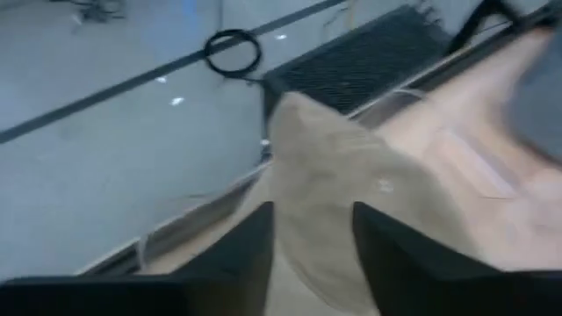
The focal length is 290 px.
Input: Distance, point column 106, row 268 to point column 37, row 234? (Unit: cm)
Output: Approx. 111 cm
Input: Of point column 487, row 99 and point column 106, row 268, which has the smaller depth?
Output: Point column 106, row 268
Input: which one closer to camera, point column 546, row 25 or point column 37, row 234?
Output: Point column 546, row 25
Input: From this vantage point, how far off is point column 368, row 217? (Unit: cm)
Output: Approx. 9 cm
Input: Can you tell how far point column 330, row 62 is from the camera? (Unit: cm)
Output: Approx. 70 cm
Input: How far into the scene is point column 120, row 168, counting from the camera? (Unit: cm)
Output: Approx. 117 cm
